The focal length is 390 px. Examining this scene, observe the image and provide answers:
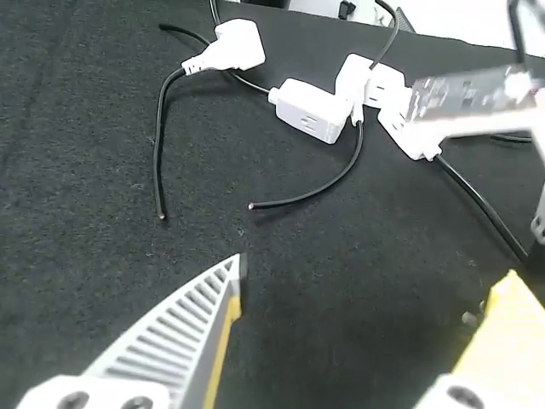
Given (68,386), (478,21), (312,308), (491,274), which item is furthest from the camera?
(478,21)

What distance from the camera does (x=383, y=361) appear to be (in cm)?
19.2

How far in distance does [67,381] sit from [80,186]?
0.516 feet

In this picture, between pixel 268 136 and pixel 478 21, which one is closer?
pixel 268 136

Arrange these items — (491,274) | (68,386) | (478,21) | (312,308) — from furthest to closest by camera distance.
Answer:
(478,21) > (491,274) > (312,308) > (68,386)

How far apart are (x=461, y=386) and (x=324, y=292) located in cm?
13.6

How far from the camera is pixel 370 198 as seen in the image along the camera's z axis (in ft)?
0.837

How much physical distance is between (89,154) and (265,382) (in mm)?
157

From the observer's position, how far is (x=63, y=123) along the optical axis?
0.771 ft

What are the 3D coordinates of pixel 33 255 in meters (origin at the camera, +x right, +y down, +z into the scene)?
(-0.109, 0.026, 0.185)

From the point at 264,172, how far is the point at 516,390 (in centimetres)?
18.7

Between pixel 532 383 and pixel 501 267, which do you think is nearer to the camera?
pixel 532 383

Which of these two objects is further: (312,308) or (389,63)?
(389,63)

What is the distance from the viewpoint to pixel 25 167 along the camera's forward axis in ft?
0.694

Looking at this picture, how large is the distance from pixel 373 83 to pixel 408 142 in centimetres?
5.4

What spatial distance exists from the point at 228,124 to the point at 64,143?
0.334 ft

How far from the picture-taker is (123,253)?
19.5 centimetres

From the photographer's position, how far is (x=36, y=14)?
0.291 m

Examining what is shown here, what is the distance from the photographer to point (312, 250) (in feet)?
0.724

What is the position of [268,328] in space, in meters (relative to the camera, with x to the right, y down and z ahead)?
(0.003, 0.063, 0.189)

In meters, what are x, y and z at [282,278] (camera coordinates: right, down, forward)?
(0.010, 0.042, 0.207)

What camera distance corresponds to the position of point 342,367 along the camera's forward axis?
0.611 feet

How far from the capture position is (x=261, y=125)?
273 millimetres
